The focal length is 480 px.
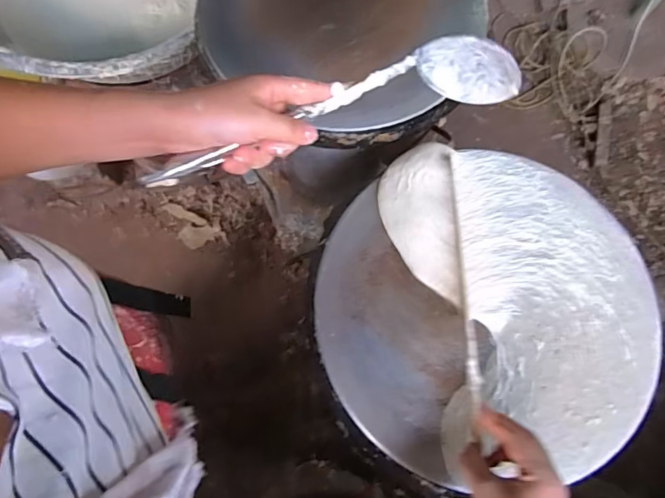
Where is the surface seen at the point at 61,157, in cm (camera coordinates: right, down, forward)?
(-20.5, -6.9, 36.9)

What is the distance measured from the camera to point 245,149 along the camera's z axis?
1.247 feet

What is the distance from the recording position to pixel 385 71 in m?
0.41

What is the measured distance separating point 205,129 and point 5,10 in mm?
769

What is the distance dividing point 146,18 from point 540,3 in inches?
52.03

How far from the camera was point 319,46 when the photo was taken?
610mm

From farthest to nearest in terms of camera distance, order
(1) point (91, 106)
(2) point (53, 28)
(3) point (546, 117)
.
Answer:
(3) point (546, 117), (2) point (53, 28), (1) point (91, 106)

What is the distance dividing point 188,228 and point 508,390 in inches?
43.88

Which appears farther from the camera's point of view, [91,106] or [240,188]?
[240,188]

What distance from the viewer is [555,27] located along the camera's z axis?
1568 millimetres

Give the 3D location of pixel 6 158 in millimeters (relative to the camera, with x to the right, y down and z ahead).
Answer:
(-236, -65, 355)

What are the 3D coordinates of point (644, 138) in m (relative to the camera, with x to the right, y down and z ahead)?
(0.958, -0.339, 1.463)

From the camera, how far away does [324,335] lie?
0.51 metres

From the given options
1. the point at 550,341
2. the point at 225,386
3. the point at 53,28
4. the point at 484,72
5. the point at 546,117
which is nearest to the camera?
the point at 484,72

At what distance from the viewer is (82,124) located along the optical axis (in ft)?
1.15

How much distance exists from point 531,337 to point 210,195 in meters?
1.10

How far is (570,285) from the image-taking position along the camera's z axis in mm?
523

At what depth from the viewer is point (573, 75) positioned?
151.9 centimetres

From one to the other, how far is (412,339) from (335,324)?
0.268 ft

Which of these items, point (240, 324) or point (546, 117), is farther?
point (546, 117)

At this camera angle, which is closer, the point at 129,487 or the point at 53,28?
the point at 129,487

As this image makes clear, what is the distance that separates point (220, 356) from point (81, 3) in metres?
0.86

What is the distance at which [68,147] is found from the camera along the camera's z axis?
0.36m
